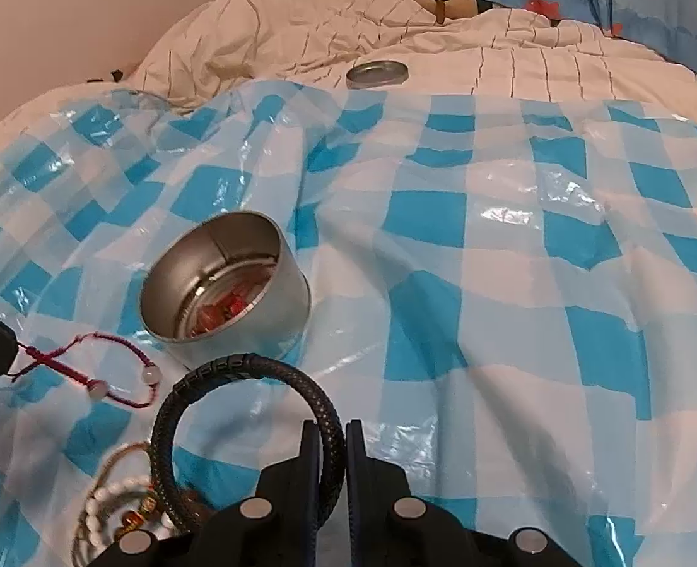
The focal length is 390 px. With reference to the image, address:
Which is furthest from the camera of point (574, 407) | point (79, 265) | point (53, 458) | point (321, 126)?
point (321, 126)

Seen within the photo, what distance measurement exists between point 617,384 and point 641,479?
1.71 inches

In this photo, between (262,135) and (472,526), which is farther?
(262,135)

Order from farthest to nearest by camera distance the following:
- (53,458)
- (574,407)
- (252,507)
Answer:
(53,458), (574,407), (252,507)

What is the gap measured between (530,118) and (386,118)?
6.60 inches

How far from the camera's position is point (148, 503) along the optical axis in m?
0.152

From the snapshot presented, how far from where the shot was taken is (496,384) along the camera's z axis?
14.2cm

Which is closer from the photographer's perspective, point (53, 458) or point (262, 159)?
point (53, 458)

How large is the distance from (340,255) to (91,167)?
35.9cm

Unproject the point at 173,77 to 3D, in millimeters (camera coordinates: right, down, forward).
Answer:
(-313, -394, 598)

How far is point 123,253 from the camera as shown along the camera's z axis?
0.272 metres

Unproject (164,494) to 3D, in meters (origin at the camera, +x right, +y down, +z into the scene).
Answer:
(-0.067, 0.074, 0.114)

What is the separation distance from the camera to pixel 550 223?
248mm

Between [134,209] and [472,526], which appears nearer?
[472,526]

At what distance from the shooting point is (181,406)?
0.133 meters

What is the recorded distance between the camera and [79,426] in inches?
8.37

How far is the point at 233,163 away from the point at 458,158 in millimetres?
199

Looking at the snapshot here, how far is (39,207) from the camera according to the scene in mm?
331

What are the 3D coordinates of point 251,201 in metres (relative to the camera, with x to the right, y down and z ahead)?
(-0.078, -0.068, 0.305)

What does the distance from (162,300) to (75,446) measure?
121mm

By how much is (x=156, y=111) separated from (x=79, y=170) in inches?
6.31

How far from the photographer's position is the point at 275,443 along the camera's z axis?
18.0 cm

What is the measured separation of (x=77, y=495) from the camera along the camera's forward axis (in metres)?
0.163
